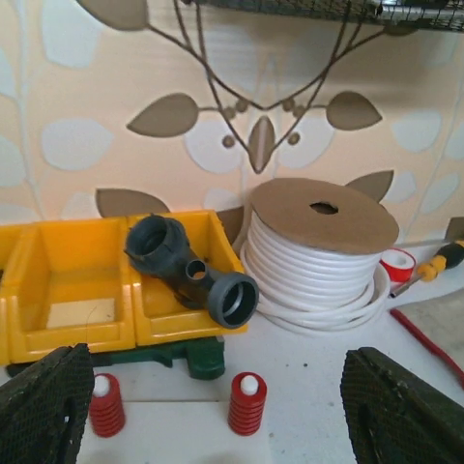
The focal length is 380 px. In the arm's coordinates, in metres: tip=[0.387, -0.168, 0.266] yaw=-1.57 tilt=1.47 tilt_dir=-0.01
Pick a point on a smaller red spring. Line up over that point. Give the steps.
Smaller red spring: at (246, 406)
Where the gripper would land: below the picture
Error right in the picture ≈ 0.025 m
Error up in the picture ≈ 0.121 m
Picture right, in the arm's axes = (cos(yaw), sin(yaw)) = (cos(-1.57), sin(-1.57)) = (0.001, -1.000)
Picture up, in the arm's axes = (-sin(yaw), cos(yaw)) = (1.000, 0.001)
Move = error right * picture right + error up * picture up = 0.025 * (0.001, -1.000) + 0.121 * (1.000, 0.001) = (0.121, -0.025) m
New position = tip + move = (0.387, -0.168) + (0.121, -0.025) = (0.508, -0.193) m
Distance to move = sqrt(0.121^2 + (-0.025)^2) = 0.124 m
Lined up to begin with (within 0.02 m)? 0.124 >= 0.02, so no
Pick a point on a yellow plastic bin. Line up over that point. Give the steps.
Yellow plastic bin: at (70, 295)
Where the gripper would land: below the picture
Error right in the picture ≈ -0.184 m
Error up in the picture ≈ 0.301 m
Picture right, in the arm's axes = (cos(yaw), sin(yaw)) = (cos(-1.57), sin(-1.57)) = (0.001, -1.000)
Picture up, in the arm's axes = (-sin(yaw), cos(yaw)) = (1.000, 0.001)
Move = error right * picture right + error up * picture up = -0.184 * (0.001, -1.000) + 0.301 * (1.000, 0.001) = (0.301, 0.184) m
New position = tip + move = (0.387, -0.168) + (0.301, 0.184) = (0.688, 0.016) m
Distance to move = sqrt(0.301^2 + 0.184^2) = 0.353 m
Lined up to begin with (within 0.02 m)? 0.353 >= 0.02, so no
